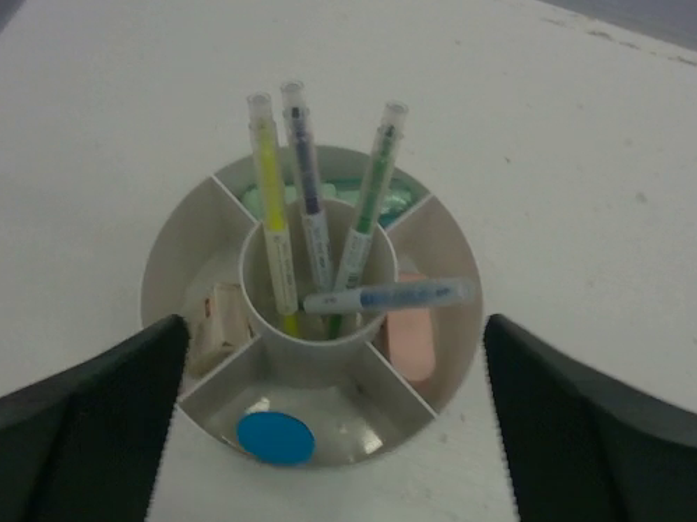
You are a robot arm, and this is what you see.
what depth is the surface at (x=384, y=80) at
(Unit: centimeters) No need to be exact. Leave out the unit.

40

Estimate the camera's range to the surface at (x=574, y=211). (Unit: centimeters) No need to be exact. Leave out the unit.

37

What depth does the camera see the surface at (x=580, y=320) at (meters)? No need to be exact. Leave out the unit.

0.34

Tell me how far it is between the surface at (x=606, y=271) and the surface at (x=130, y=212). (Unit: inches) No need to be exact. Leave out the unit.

12

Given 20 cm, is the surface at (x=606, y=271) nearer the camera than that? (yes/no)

no

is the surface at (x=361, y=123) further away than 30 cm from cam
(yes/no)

yes

